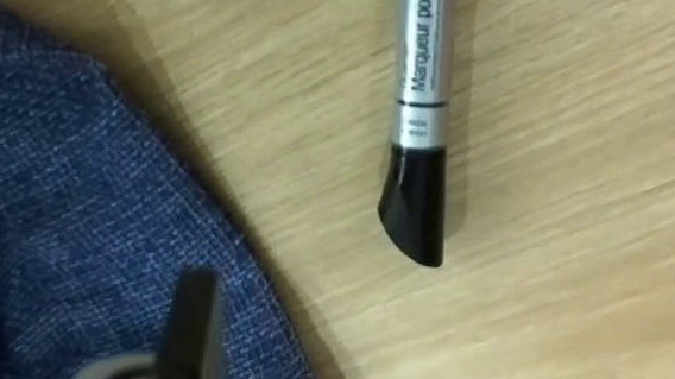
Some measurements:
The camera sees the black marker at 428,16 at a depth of 25.3 cm.
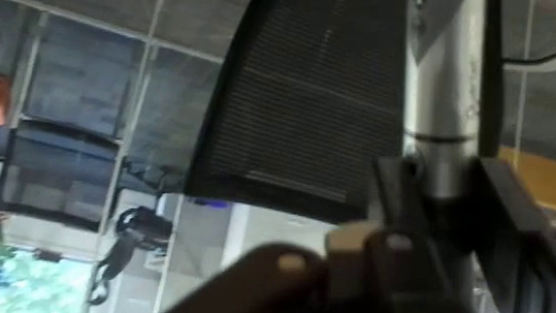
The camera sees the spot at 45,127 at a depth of 388.8 cm.
